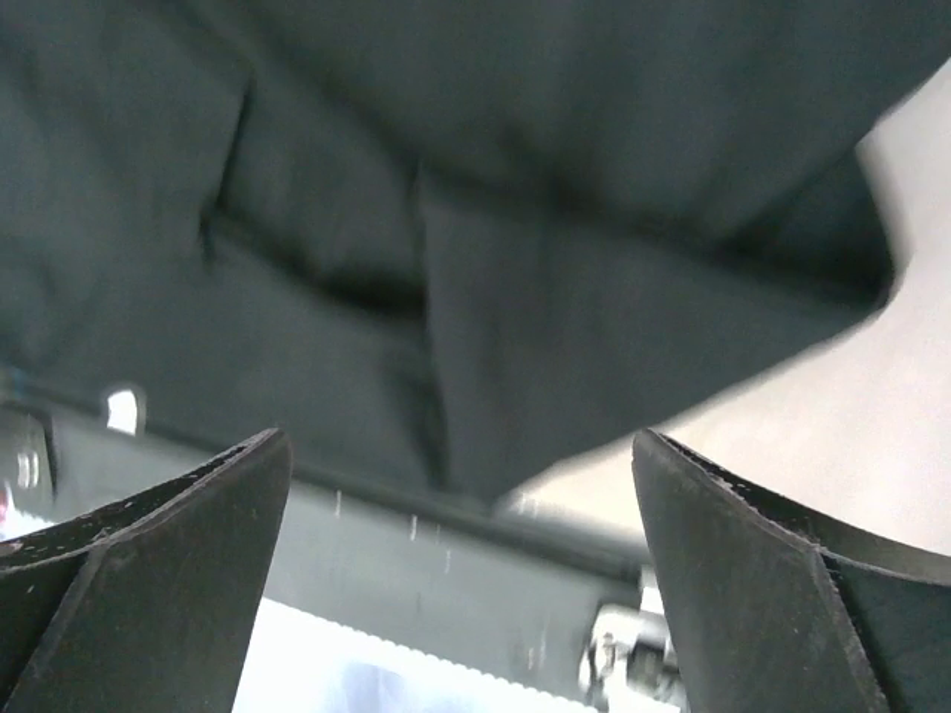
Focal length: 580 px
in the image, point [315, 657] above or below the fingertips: Below.
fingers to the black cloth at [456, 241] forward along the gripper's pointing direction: 14 centimetres.
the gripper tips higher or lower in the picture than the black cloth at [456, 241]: Lower.
